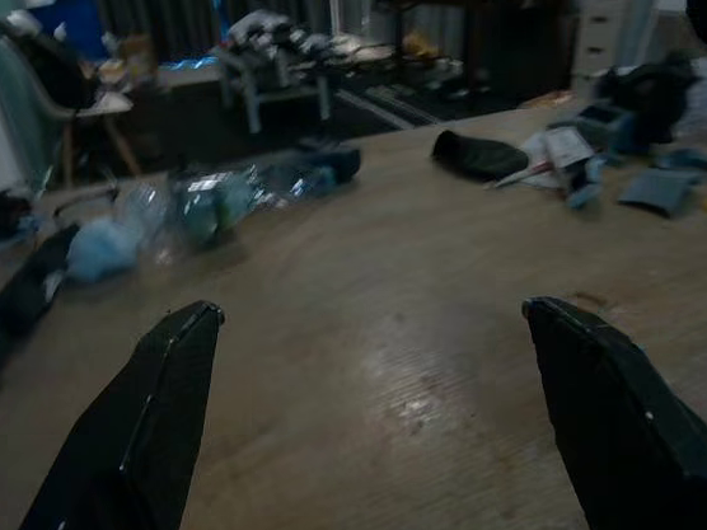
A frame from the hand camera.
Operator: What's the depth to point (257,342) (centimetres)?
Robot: 35
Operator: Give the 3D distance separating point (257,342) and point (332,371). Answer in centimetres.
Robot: 6
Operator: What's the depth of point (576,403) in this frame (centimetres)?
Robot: 9
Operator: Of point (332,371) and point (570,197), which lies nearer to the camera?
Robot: point (332,371)
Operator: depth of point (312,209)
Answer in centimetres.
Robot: 53
